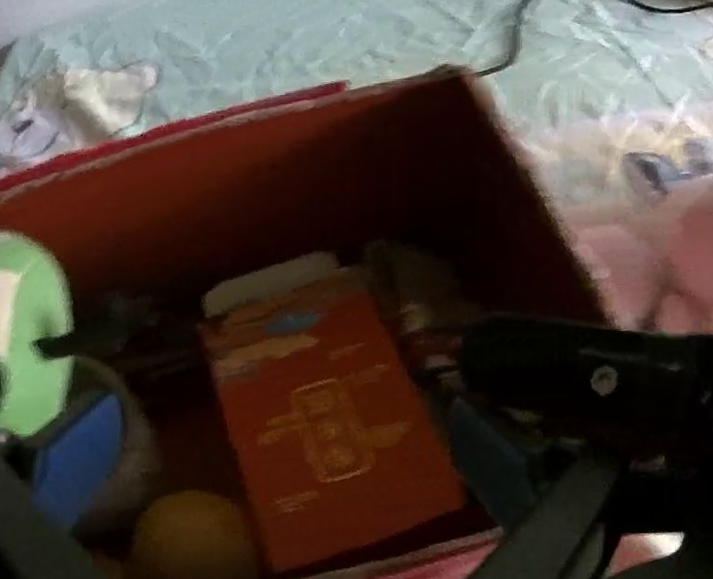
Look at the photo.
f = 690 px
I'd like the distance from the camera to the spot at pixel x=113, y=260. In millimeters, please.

297 millimeters or so.

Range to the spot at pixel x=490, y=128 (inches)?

Around 10.0 inches.

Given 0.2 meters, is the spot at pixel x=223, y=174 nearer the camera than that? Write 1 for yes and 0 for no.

0

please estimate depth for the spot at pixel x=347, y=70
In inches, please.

Roughly 18.8 inches.

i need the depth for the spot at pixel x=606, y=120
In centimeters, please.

42.0 centimeters or so.

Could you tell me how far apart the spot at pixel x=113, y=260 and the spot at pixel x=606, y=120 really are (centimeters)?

Straight line: 31.4 centimeters.

